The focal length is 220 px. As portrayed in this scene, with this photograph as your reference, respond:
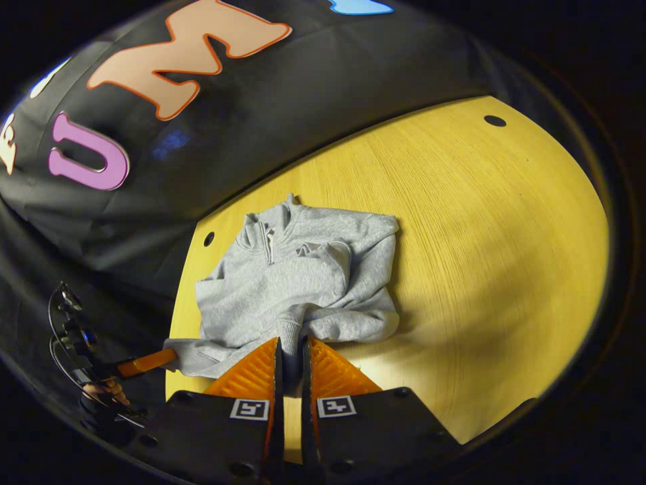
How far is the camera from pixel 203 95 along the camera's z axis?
279mm

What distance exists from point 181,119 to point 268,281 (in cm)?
41.8

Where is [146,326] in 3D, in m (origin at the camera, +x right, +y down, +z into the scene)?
(-0.864, 0.484, 0.739)

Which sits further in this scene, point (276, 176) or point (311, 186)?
point (276, 176)

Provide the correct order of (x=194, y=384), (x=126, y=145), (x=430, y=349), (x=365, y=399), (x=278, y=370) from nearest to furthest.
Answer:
1. (x=365, y=399)
2. (x=278, y=370)
3. (x=430, y=349)
4. (x=126, y=145)
5. (x=194, y=384)

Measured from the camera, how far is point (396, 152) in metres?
0.407

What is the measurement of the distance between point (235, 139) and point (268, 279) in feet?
1.147

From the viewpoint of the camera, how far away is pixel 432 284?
0.833 ft

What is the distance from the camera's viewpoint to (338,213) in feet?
1.227

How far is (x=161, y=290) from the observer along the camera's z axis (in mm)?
732

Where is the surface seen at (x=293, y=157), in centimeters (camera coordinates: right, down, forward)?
(-6.9, -24.5, 50.8)

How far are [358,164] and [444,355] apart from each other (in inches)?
16.84

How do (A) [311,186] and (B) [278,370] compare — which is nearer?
(B) [278,370]

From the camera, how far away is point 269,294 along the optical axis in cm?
32.8

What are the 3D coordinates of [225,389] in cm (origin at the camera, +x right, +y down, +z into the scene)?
(-4.2, 7.8, 7.1)

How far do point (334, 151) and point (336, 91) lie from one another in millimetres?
195

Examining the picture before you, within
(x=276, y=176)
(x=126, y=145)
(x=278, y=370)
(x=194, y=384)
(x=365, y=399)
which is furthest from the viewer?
(x=276, y=176)

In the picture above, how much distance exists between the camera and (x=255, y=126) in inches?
15.09

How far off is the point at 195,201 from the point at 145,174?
188 millimetres

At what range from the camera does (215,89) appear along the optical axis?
277 millimetres

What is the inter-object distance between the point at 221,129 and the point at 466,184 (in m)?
0.485

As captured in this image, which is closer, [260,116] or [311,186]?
[260,116]

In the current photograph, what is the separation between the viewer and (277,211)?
18.75 inches
